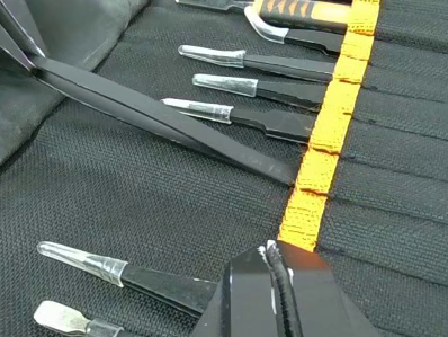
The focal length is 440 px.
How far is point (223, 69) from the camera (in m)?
0.16
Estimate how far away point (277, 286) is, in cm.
7.8
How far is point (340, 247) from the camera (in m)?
0.11
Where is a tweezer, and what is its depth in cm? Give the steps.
Pixel: (281, 125)
Edges: (175, 107), (311, 130)
Size in the image = sqrt((311 - 175)**2 + (130 - 107)**2) = 138 px
Physical size ~ 4.5 cm
Depth = focal length * physical size / size in the image = 440 * 4.5 / 138 = 14.3 cm
